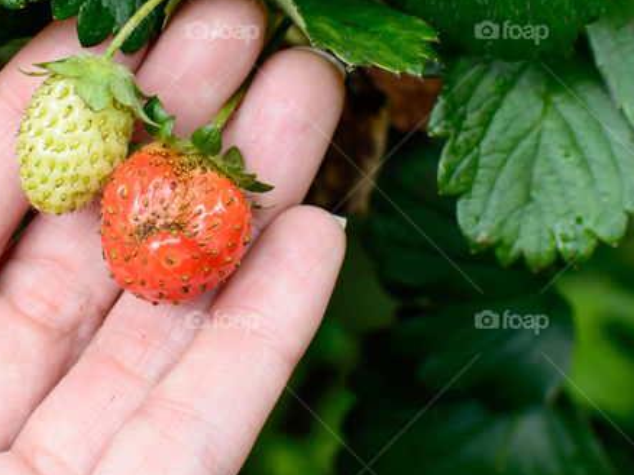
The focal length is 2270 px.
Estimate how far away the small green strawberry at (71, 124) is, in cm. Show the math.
Opposite edges: (79, 51), (78, 211)
Physical span ≈ 2.6 cm
Span in pixels = √((79 - 78)² + (211 - 51)²) = 160 px
Distance from the camera = focal length · physical span / span in pixels = 2270 · 2.6 / 160 = 36.9 cm
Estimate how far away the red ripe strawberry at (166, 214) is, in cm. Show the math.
Opposite edges: (159, 143), (159, 304)
Physical span ≈ 2.6 cm
Span in pixels = 304 - 143 = 161 px
Distance from the camera = focal length · physical span / span in pixels = 2270 · 2.6 / 161 = 36.7 cm
